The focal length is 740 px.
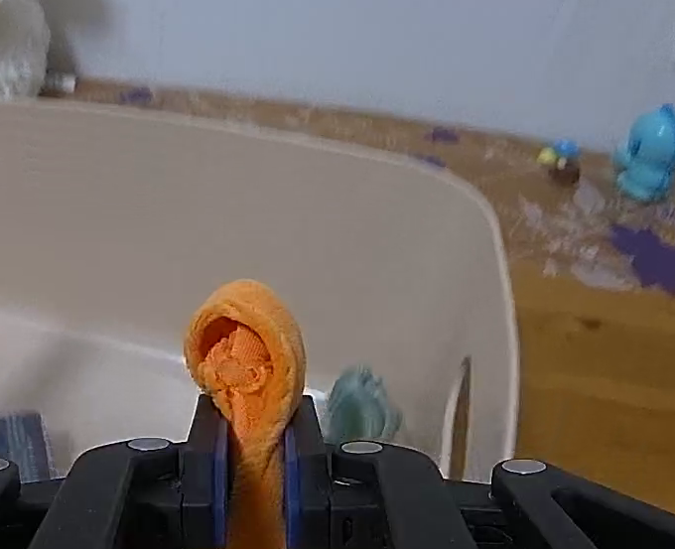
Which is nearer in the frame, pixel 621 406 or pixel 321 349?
pixel 321 349

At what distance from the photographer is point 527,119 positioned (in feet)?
1.935

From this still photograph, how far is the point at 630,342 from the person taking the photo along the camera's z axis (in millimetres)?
394

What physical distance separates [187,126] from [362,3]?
0.322 m

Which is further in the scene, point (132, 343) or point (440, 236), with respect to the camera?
point (132, 343)

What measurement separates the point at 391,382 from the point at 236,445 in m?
0.181

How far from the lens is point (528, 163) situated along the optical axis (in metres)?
0.558

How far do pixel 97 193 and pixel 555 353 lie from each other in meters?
0.244

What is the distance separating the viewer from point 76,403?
31.0 cm

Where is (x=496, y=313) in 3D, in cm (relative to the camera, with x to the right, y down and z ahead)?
(4.7, 1.1, 21.3)

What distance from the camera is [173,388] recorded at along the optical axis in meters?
0.323

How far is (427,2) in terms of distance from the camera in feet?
1.790

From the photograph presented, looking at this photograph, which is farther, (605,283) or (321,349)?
(605,283)

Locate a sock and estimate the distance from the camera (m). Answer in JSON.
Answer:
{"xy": [245, 360], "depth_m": 0.137}

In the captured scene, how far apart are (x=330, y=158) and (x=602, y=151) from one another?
39.7cm

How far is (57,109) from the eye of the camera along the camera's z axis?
0.939ft

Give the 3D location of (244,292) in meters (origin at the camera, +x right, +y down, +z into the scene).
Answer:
(-0.018, 0.003, 0.141)

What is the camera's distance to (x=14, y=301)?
342mm
